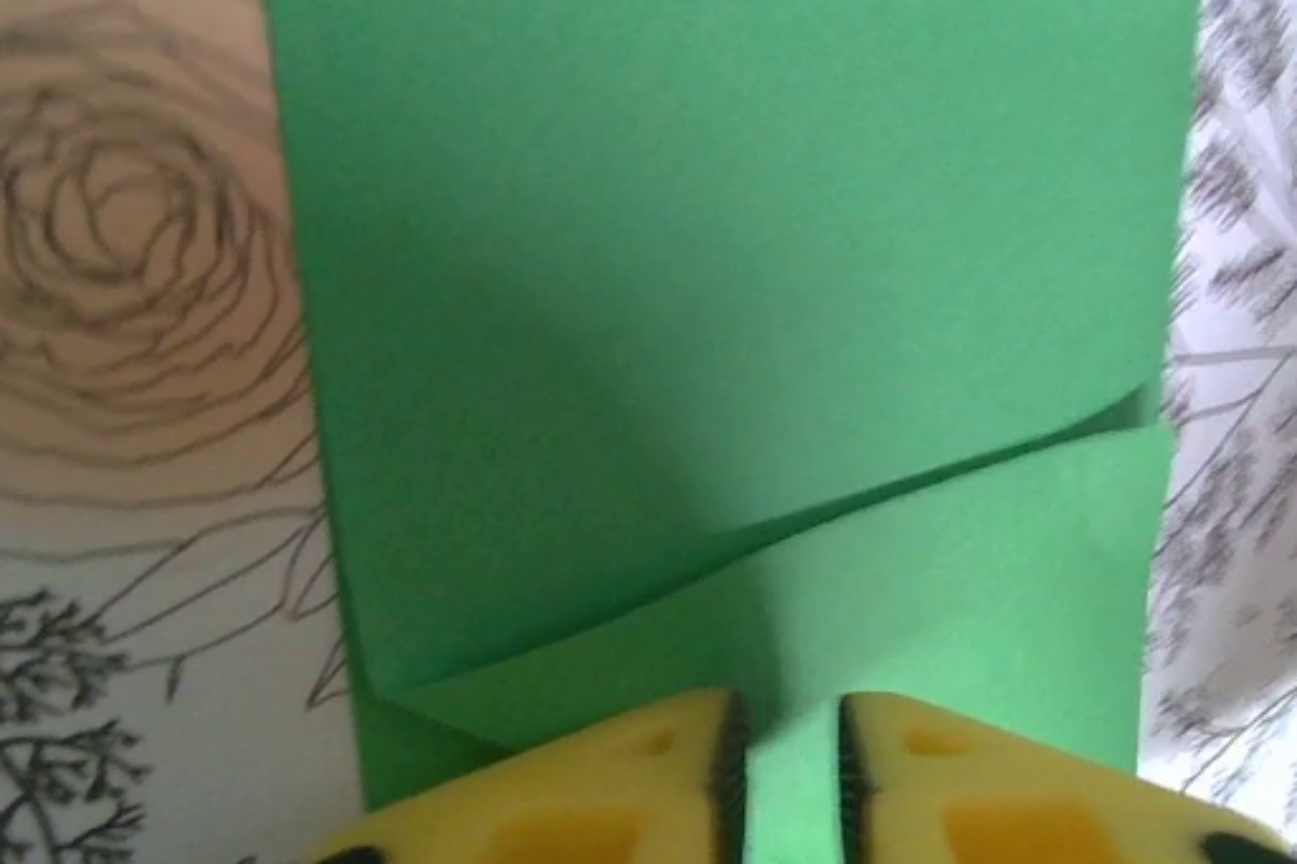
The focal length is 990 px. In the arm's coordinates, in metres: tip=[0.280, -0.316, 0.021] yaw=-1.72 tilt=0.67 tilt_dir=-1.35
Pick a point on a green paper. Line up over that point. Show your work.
Green paper: at (733, 105)
Going straight down, the gripper lands at: (767, 716)
Error right in the picture ~ -0.003 m
Error up in the picture ~ 0.058 m
Picture right, in the arm's axes = (cos(yaw), sin(yaw)) = (cos(-1.72), sin(-1.72)) = (-0.149, -0.989)
Picture up, in the arm's axes = (-sin(yaw), cos(yaw)) = (0.989, -0.149)
Move = error right * picture right + error up * picture up = -0.003 * (-0.149, -0.989) + 0.058 * (0.989, -0.149) = (0.058, -0.006) m
Goal = tip + move = (0.280, -0.316) + (0.058, -0.006) = (0.338, -0.322) m
Length of the move = sqrt(0.058**2 + (-0.006)**2) = 0.058 m
Lined up before moving (within 0.02 m)? 0.058 >= 0.02, so no
